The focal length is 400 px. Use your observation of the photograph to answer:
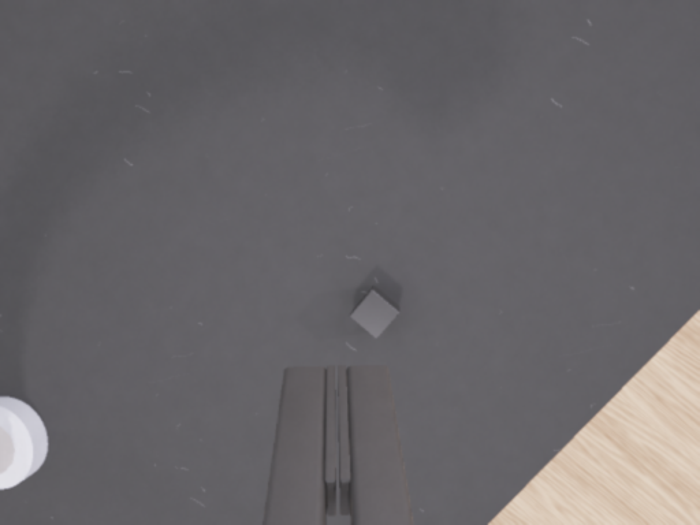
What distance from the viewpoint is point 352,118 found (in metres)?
0.356

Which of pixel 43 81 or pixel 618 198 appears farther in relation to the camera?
pixel 43 81

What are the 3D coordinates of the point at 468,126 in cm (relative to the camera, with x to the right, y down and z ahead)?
(10.2, -11.7, 34.5)

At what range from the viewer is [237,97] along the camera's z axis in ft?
1.202

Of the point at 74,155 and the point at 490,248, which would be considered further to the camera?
the point at 74,155

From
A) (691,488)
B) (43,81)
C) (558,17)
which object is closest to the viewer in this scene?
(558,17)

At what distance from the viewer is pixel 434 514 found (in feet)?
1.238

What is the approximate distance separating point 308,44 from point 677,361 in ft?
3.462

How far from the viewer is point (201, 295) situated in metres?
0.386

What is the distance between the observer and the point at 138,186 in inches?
15.14

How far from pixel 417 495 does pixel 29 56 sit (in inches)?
22.10

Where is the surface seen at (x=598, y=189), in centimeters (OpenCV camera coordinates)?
(20.9, -6.2, 33.7)

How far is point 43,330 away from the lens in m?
0.409

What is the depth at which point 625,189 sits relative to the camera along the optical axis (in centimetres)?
33.5

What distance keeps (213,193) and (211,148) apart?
42 mm

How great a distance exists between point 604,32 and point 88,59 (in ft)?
1.509

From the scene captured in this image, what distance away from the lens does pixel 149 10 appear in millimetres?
369
